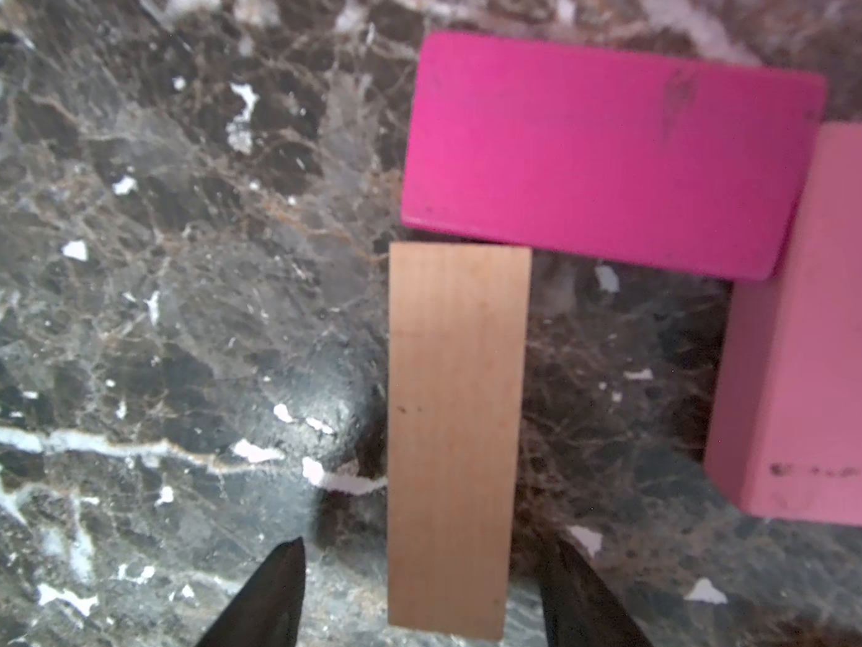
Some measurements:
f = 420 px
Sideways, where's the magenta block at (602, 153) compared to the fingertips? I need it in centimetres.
right by 2.8

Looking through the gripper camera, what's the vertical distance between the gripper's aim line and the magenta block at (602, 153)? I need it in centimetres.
up by 8.1

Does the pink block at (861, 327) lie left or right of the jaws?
right

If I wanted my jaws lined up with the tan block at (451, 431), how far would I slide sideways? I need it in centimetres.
right by 0.6

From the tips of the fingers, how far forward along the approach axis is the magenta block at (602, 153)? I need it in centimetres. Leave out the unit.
0.7

